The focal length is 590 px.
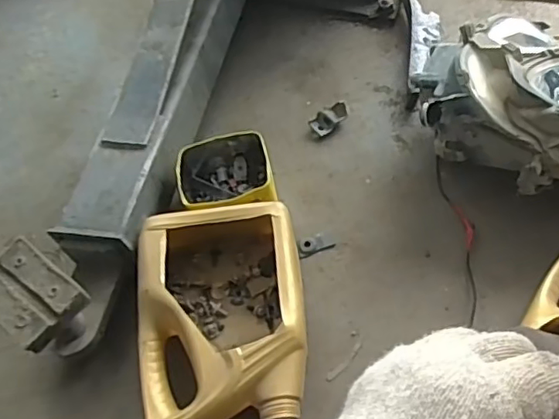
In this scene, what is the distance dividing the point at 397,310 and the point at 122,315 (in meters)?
0.375

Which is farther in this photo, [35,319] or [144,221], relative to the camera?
[144,221]

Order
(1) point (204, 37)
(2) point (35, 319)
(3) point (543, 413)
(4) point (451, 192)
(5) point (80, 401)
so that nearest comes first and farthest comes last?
(3) point (543, 413) → (2) point (35, 319) → (5) point (80, 401) → (4) point (451, 192) → (1) point (204, 37)

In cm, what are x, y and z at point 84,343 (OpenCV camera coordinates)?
(-24.9, 17.4, 82.1)

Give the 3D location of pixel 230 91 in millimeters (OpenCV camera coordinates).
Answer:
(-86, -219, 1095)

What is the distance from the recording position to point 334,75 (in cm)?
108.2

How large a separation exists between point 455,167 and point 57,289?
59.7cm

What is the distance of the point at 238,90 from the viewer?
109.6 cm

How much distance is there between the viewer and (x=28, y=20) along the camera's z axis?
1.307 metres

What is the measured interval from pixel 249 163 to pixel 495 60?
414 millimetres

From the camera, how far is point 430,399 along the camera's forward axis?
0.202 m

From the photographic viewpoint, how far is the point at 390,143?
0.979 m

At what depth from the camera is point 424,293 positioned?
82.8cm

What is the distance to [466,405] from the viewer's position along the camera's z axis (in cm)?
19.6

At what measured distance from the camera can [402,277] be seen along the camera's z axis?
0.850 metres

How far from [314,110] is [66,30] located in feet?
1.924

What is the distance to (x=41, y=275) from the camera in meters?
0.727

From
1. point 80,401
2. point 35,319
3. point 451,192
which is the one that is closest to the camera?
point 35,319

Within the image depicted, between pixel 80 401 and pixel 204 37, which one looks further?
pixel 204 37

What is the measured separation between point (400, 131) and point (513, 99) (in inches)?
9.96

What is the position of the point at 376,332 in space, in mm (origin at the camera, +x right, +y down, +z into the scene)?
(137, 169, 808)

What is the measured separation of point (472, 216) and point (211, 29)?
1.806ft
